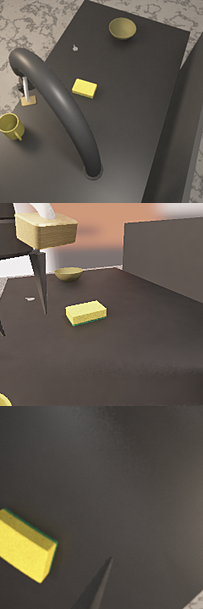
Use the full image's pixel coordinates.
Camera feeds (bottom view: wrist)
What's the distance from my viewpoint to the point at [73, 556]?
32.6 centimeters

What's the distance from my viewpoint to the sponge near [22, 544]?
30.6 centimeters

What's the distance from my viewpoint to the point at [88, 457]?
26.2 centimeters

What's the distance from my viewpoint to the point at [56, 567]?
34.8 centimeters

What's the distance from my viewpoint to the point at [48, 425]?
26.5 centimeters

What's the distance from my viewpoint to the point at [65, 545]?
32.4 centimeters

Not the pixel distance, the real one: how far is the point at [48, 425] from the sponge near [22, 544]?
17.3 centimeters

